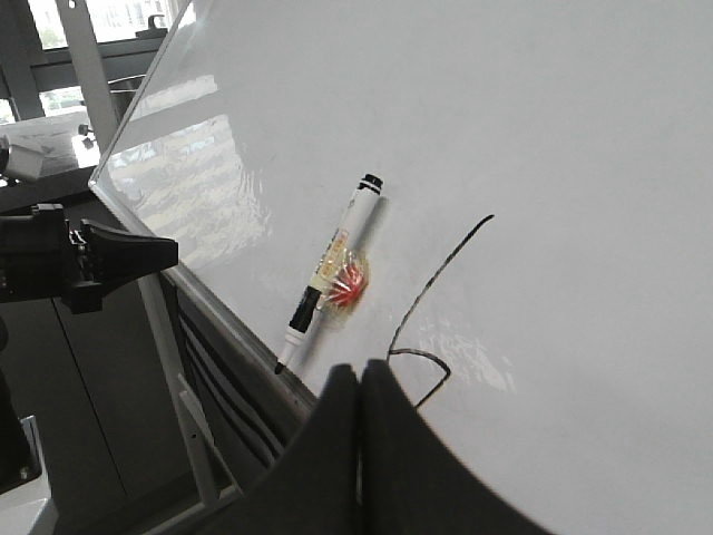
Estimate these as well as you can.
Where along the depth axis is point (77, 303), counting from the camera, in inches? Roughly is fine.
16 inches
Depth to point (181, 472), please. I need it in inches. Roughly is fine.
51 inches
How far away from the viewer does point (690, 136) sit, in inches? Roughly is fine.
9 inches
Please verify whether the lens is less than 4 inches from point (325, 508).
yes
